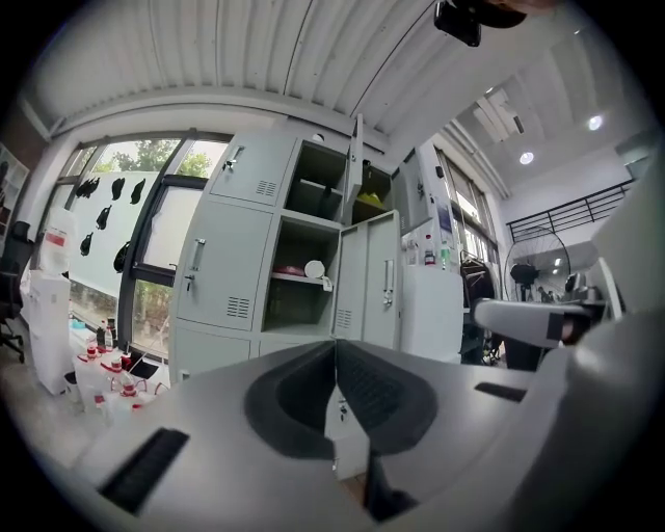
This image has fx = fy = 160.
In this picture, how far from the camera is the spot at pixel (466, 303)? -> That's 1521 millimeters.
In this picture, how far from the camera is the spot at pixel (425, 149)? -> That's 2027 millimeters.
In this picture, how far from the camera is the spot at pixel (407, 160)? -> That's 678 millimeters.
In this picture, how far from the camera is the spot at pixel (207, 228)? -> That's 444 millimeters.
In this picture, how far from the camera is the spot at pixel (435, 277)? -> That's 722 millimeters.
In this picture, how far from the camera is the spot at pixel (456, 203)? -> That's 2574 millimeters.
